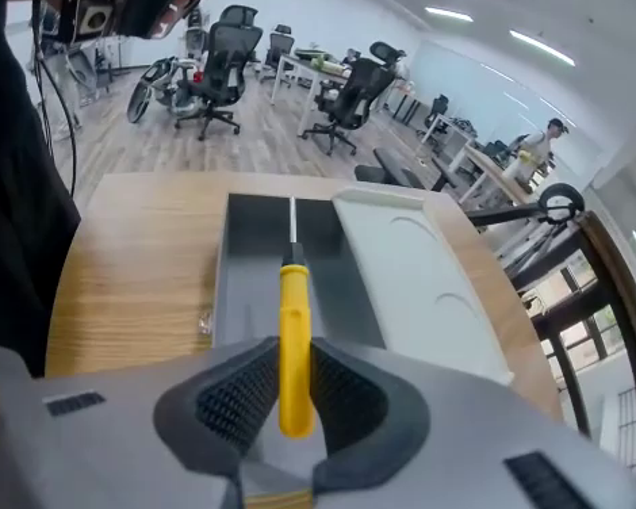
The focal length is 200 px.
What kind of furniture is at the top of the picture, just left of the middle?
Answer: It is a black office chair on wheels.
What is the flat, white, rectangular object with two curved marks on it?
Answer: It looks like the lid of a box.
please estimate depth for the point at (420, 261)
Use metres. Just the number.
Answer: 0.21
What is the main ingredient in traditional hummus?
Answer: Chickpeas
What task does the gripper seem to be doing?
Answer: Moving a tool into or out of a box
The point at (475, 176) vs the point at (246, 54): how much deeper into the scene is the first in metres? Just the number.
Answer: 2.26
If I'm looking through this camera, how far away is the screwdriver at (294, 317) in metres? Just the number.
Answer: 0.12
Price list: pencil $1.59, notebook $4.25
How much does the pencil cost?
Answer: The pencil costs $1.59.
